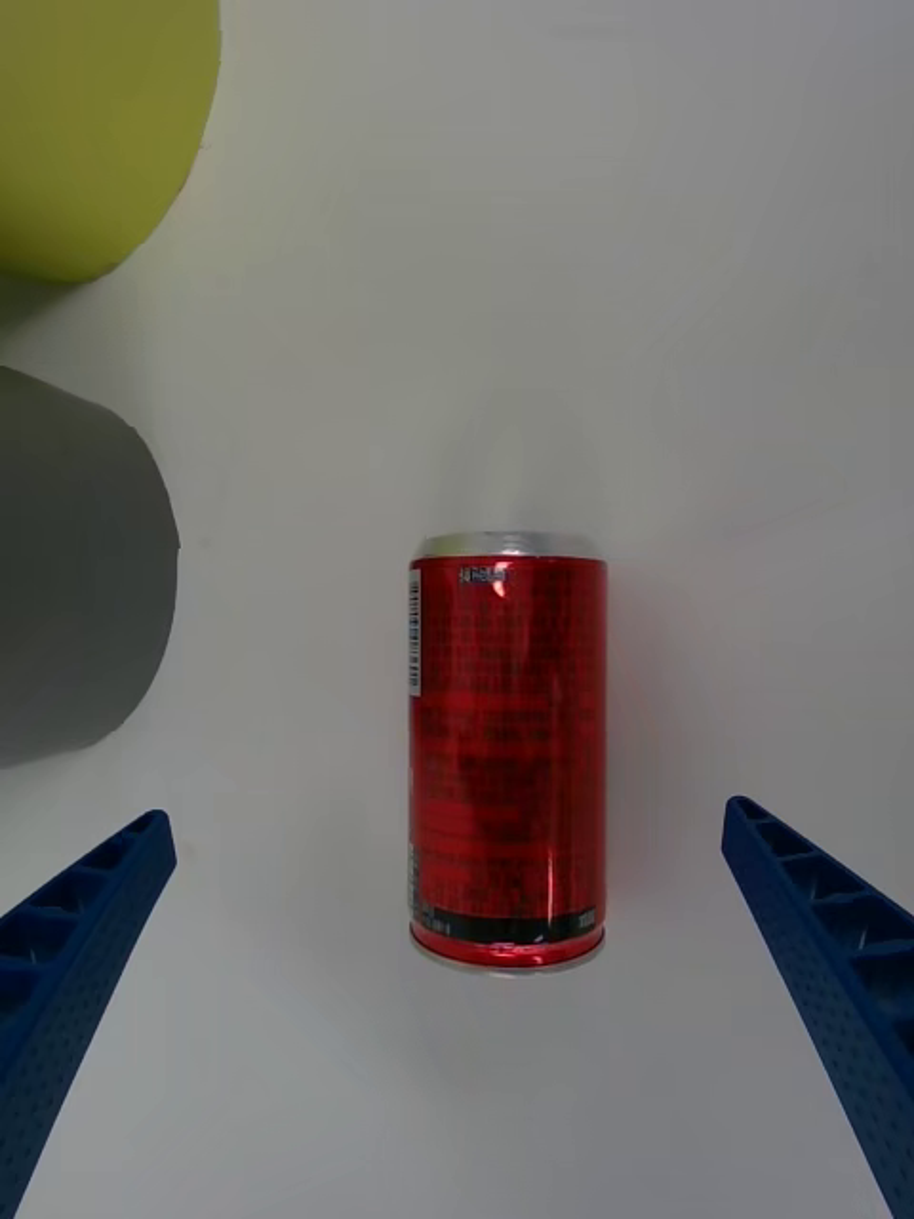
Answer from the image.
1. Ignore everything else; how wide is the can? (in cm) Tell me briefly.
Something like 4.9 cm.
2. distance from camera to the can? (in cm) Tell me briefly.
About 17.4 cm.
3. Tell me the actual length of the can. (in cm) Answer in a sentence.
It's 10.1 cm long.
